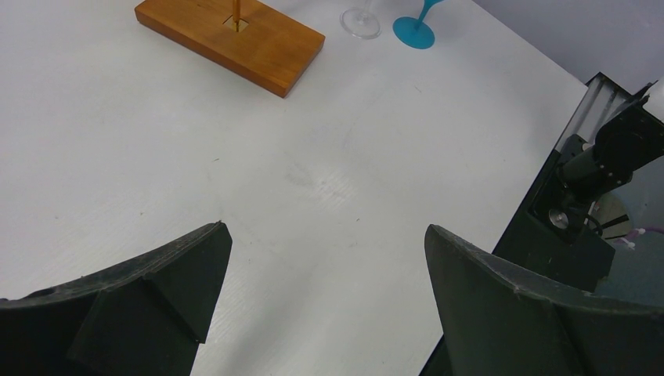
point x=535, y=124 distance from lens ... 21.2 in
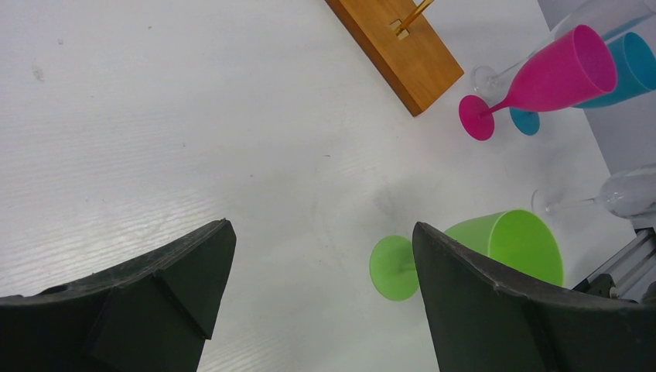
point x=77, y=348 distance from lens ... 2.4 in
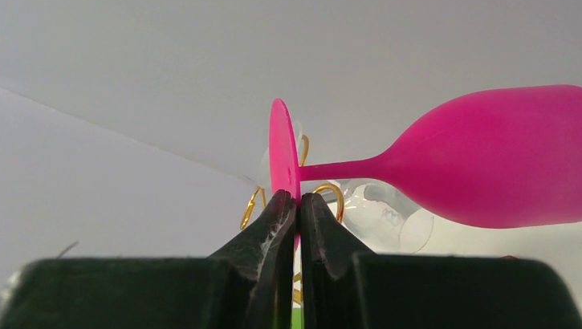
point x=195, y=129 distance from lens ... 30.8 in
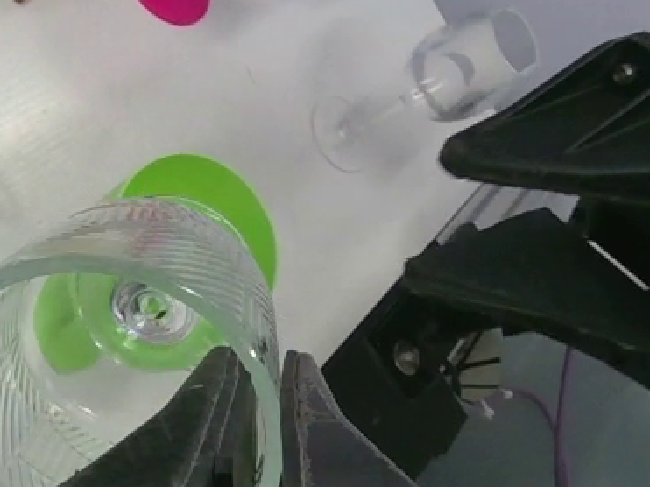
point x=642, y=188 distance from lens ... 9.0 in
